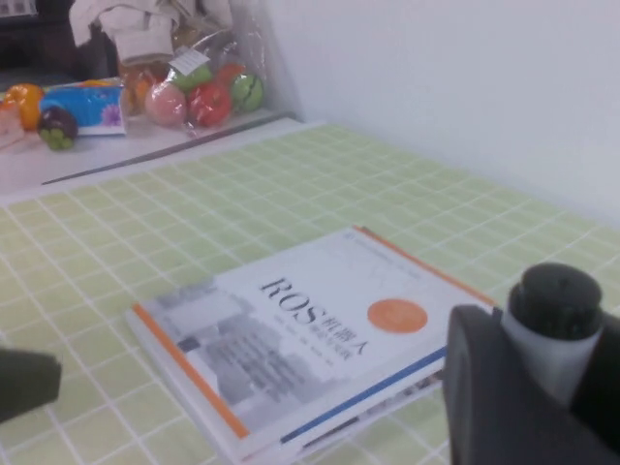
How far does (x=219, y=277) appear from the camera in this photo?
1.812 feet

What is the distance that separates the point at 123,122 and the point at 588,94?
2.372 feet

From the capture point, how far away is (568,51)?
710 millimetres

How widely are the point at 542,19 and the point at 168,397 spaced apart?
616mm

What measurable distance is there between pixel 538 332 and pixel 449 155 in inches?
32.99

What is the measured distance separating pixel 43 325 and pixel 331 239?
11.47 inches

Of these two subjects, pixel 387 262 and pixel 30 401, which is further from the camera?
pixel 387 262

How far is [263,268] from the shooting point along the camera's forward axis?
0.566 m

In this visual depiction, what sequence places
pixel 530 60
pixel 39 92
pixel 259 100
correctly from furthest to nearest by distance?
1. pixel 259 100
2. pixel 39 92
3. pixel 530 60

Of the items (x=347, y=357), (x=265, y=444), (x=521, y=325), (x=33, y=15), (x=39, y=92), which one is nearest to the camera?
(x=521, y=325)

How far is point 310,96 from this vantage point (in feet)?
3.662

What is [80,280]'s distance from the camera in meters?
0.612

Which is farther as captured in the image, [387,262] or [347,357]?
[387,262]

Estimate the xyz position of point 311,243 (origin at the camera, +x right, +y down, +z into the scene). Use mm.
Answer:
(10, 5, 612)

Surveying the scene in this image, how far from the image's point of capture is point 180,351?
1.511 ft

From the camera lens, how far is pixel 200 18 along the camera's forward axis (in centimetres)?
114.9

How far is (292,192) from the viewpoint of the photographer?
0.814m

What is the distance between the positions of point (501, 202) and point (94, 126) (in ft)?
2.231

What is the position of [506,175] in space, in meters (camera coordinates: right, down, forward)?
(0.290, -0.091, 0.838)

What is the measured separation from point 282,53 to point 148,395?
0.835 meters

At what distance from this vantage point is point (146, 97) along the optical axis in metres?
1.059

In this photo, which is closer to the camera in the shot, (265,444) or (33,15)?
(265,444)

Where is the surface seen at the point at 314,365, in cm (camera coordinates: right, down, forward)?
(0.9, 9.7, 44.7)
